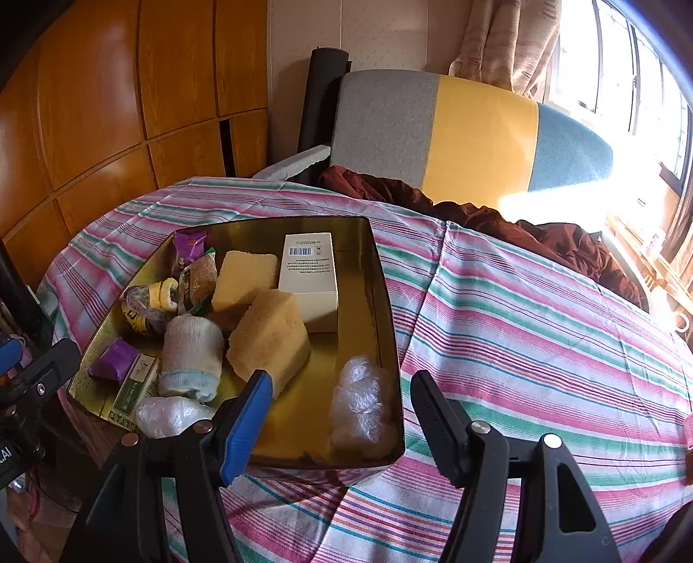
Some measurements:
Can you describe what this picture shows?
A robot gripper is positioned over a table with a striped cloth, where a gold-coloured tray holds yellowish blocks, small packets, a white carton and bundles of clear plastic, with a grey, yellow and blue chair behind.
Where along the depth axis is the white carton @ x=309, y=277, counting from the camera in mm? Leave out the unit.
232
Please report the distance between the lens and the spot at x=400, y=285. Measure in mm. Leave out the unit.
302
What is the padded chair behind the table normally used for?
It is normally used for sitting on.
Between the spot at x=416, y=116 and the spot at x=363, y=164, which is nearer the lens?
spot at x=416, y=116
How much farther off is the spot at x=422, y=141 than the gold tin box @ x=390, y=329 in mm? Leave out the unit.
592
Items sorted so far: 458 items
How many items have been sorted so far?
458 items
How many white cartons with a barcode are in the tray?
There is one white carton with a barcode.
